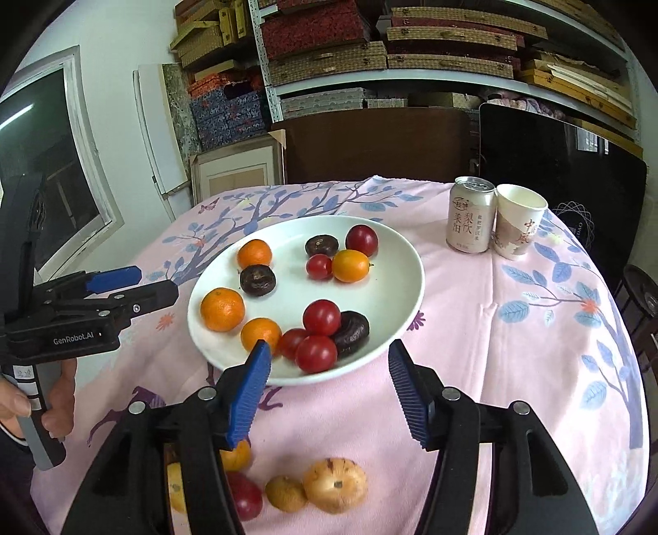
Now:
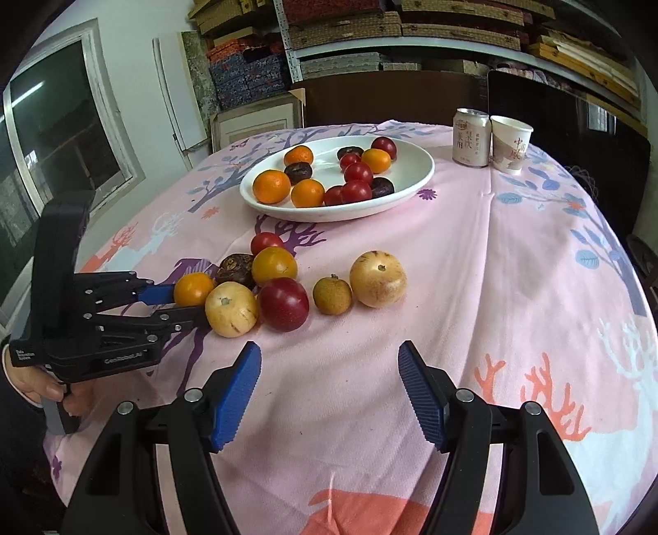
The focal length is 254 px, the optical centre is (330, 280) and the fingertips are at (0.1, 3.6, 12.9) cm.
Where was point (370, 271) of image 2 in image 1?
[325, 490]
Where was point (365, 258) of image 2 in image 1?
[318, 474]
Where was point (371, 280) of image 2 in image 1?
[326, 498]
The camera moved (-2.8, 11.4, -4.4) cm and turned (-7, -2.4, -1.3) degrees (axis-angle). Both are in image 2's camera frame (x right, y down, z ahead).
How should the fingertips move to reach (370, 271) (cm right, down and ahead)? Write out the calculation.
Match in image 1: (325, 490)
Lens distortion: too large to triangulate
Depth ≈ 17.0 cm
Right of the camera = (x - centre x) * depth / focal length = (370 - 330) * 17.0 / 254 = 2.7 cm
Down from the camera = (y - centre y) * depth / focal length = (271 - 280) * 17.0 / 254 = -0.6 cm
Offset = (right, down, depth) - fingertips = (2.7, -0.6, 17.0) - (0.1, 3.6, 12.9) = (2.6, -4.2, 4.1) cm
Between the fingers? no
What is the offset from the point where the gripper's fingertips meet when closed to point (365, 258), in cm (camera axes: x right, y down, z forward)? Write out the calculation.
Match in image 1: (318, 474)
Lens distortion: too large to triangulate
Depth ≈ 17.6 cm
Right of the camera = (x - centre x) * depth / focal length = (365 - 330) * 17.6 / 254 = 2.4 cm
Down from the camera = (y - centre y) * depth / focal length = (258 - 280) * 17.6 / 254 = -1.5 cm
Offset = (right, down, depth) - fingertips = (2.4, -1.5, 17.6) - (0.1, 3.6, 12.9) = (2.3, -5.1, 4.7) cm
Between the fingers? no
